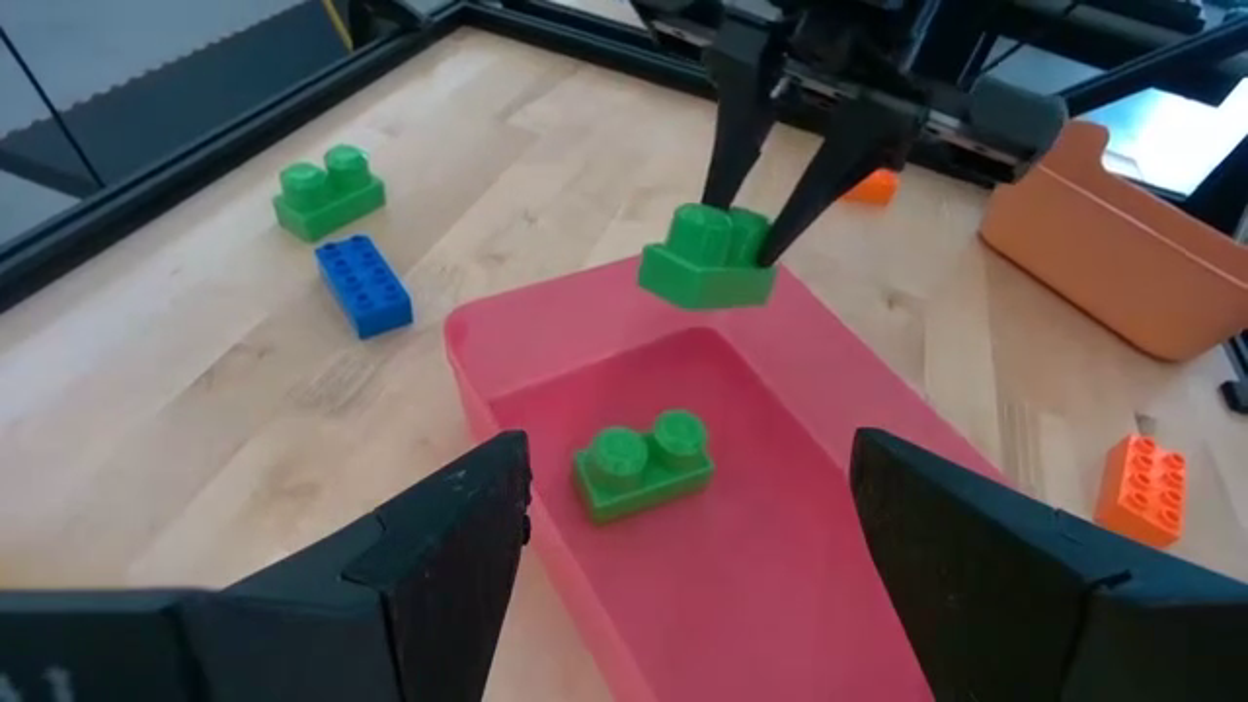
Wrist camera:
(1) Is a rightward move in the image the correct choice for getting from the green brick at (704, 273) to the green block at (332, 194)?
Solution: no
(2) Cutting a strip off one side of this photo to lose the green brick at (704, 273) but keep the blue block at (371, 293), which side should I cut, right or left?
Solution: right
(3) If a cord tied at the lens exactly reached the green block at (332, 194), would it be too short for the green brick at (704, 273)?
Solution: no
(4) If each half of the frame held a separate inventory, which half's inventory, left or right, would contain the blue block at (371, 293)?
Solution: left
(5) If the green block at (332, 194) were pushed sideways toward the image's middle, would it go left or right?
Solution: right
